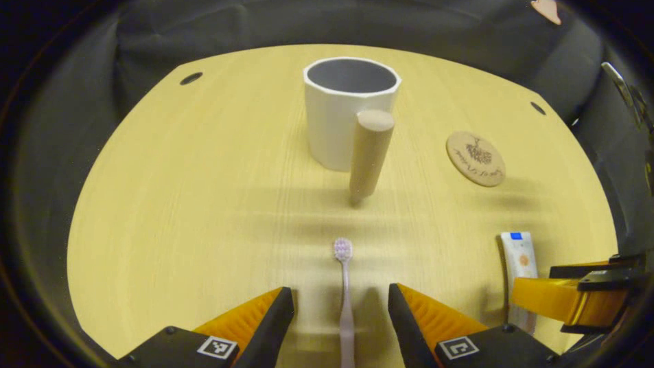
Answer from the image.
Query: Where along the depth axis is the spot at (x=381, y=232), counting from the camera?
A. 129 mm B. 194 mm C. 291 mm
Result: B
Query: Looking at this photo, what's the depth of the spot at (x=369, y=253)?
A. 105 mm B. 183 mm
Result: B
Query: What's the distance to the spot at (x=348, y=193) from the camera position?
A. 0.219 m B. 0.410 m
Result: A
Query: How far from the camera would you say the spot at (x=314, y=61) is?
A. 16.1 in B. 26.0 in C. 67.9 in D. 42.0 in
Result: A
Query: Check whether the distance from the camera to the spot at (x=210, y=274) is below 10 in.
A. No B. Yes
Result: B
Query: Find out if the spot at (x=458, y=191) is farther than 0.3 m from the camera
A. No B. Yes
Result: A
